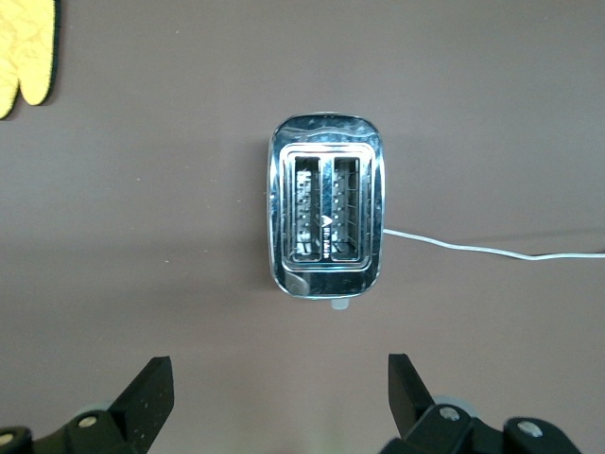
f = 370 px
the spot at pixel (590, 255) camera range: 696 millimetres
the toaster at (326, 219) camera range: 488 millimetres
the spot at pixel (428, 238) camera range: 681 millimetres
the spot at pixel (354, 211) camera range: 525 millimetres
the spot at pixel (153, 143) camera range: 642 millimetres
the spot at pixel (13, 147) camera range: 634 millimetres
